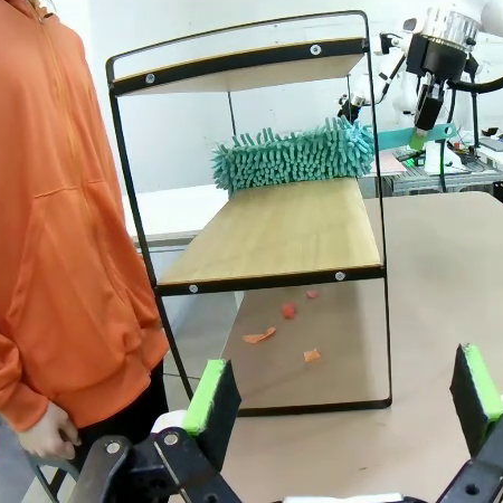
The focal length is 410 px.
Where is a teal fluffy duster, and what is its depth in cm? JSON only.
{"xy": [338, 150], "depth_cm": 64.5}
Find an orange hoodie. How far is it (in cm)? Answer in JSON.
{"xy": [57, 323], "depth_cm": 45.0}
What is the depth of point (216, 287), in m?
0.34
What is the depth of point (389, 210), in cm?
100.0
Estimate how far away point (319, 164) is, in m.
0.66
